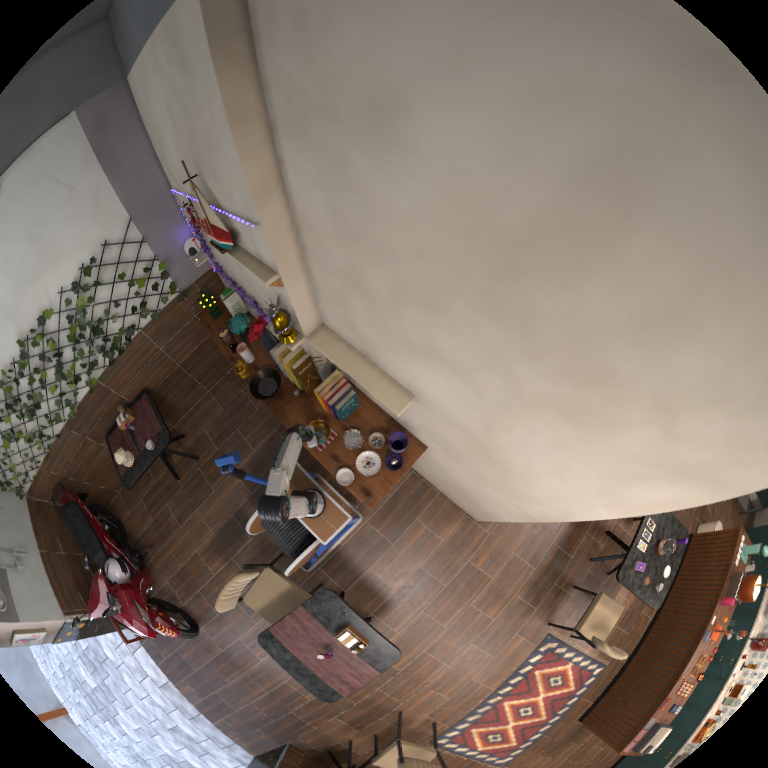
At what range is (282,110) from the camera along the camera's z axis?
47.2 centimetres

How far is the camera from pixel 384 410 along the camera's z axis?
5.808 feet

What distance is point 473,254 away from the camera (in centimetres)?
50.5

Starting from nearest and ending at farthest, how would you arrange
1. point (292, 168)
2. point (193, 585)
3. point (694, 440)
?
point (694, 440) < point (292, 168) < point (193, 585)

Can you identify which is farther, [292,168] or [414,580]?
[414,580]

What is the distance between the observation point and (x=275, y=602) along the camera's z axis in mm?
1580

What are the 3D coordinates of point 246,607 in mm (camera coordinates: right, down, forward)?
(-1261, 2049, 1891)

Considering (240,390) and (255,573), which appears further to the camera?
(240,390)

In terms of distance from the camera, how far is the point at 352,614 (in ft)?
4.457

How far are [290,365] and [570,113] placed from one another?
62.50 inches

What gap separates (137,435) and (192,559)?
52.21 inches

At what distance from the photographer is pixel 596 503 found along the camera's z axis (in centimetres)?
74.1

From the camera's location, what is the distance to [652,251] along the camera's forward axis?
0.796ft

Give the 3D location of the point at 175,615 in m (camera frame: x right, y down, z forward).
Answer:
(-1.921, 2.133, 1.556)

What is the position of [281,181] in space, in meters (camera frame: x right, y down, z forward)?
(-0.321, -0.634, 0.715)

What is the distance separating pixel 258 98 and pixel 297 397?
5.318ft

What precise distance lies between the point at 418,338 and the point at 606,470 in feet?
2.268

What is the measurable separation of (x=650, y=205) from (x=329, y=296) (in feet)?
3.587

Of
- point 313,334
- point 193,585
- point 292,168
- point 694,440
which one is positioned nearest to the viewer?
point 694,440

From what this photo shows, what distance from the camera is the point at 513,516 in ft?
4.810

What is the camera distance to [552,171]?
277 millimetres

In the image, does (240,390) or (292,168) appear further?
(240,390)

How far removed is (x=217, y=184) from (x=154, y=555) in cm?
338.3
